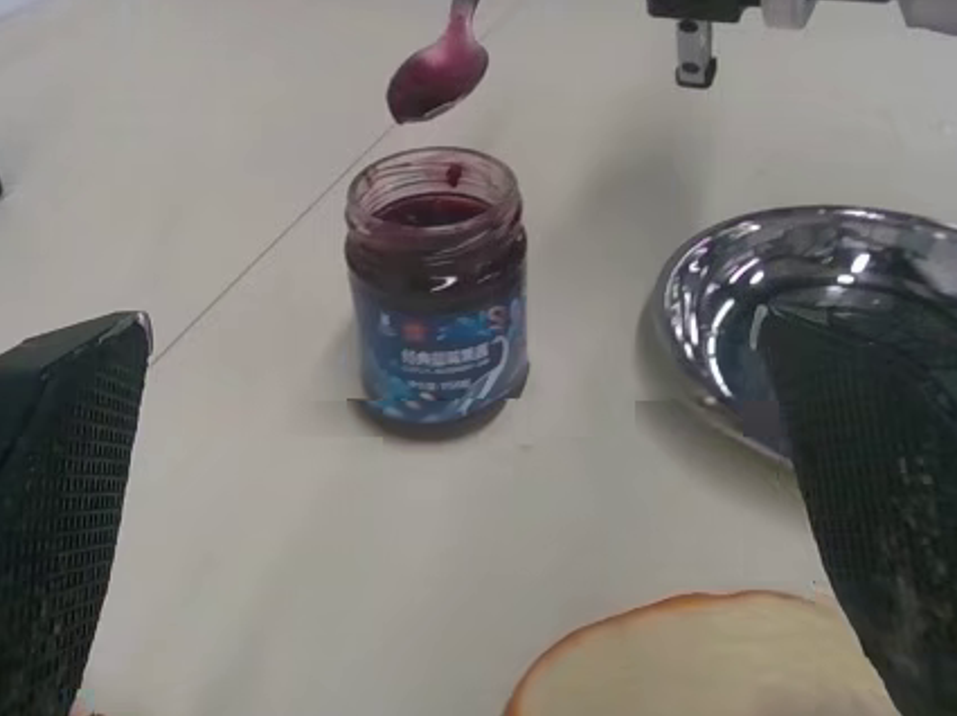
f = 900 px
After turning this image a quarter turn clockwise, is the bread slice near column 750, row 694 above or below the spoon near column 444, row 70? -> below
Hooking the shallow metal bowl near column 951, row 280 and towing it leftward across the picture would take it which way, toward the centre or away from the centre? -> toward the centre
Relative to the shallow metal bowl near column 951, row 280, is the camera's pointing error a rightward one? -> no
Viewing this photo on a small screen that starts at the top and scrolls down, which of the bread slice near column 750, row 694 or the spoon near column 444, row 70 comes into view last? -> the bread slice
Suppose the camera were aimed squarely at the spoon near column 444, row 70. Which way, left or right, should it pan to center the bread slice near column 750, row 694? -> right
